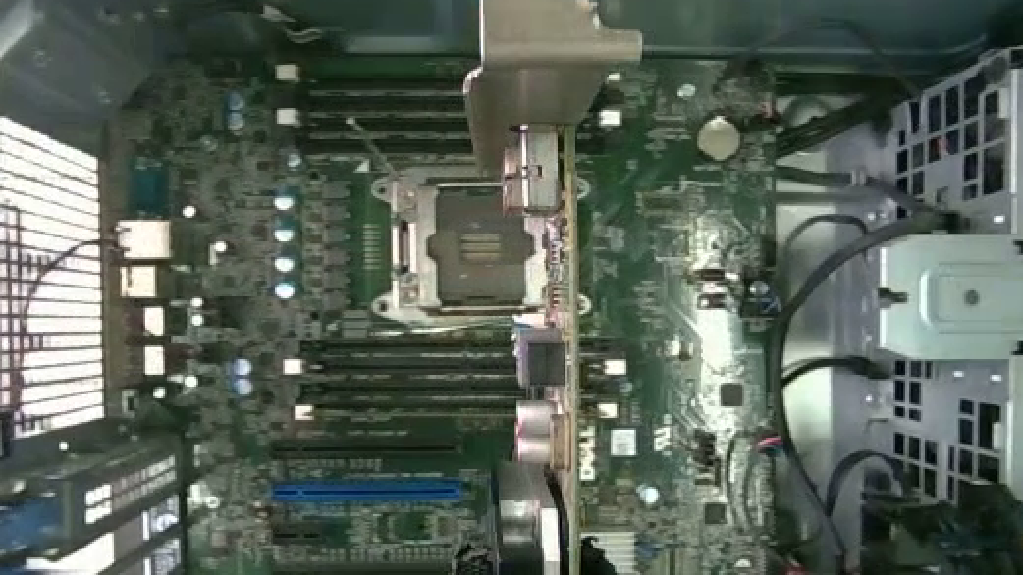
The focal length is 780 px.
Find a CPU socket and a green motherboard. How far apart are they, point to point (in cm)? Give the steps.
CPU socket: at (466, 260), depth ≈ 36.7 cm
Green motherboard: at (317, 397), depth ≈ 36.3 cm
Offset across the image ≈ 9.5 cm
Depth offset = 36.7 - 36.3 = 0.4 cm
Straight-line distance = √(offset across the image² + depth offset²) = √(9.5² + 0.4²) = 9.5 cm
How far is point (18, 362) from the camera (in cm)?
26.5
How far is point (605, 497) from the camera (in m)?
0.375
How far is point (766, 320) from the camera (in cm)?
37.4
